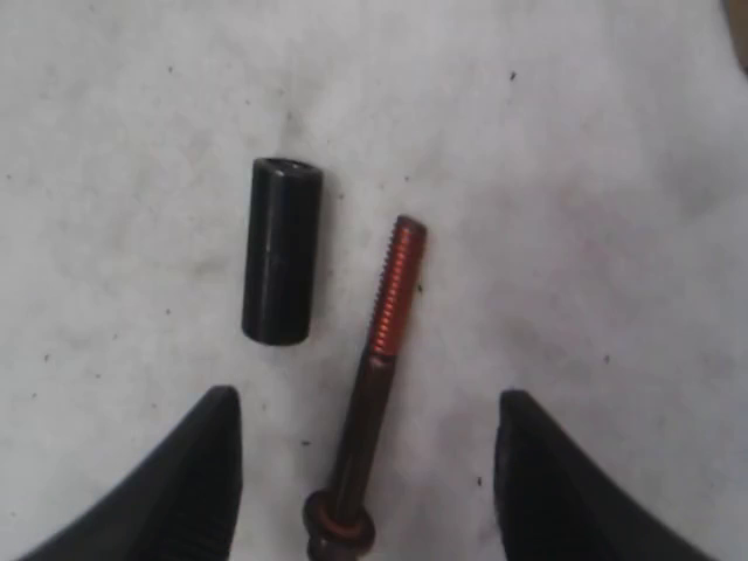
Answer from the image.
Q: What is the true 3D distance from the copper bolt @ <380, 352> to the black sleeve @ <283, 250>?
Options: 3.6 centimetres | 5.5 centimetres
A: 3.6 centimetres
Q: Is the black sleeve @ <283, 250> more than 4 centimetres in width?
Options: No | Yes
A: No
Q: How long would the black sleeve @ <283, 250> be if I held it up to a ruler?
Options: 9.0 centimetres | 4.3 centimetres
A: 4.3 centimetres
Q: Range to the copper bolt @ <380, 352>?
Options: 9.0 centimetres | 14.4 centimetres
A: 14.4 centimetres
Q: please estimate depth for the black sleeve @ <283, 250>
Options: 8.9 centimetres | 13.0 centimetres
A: 13.0 centimetres
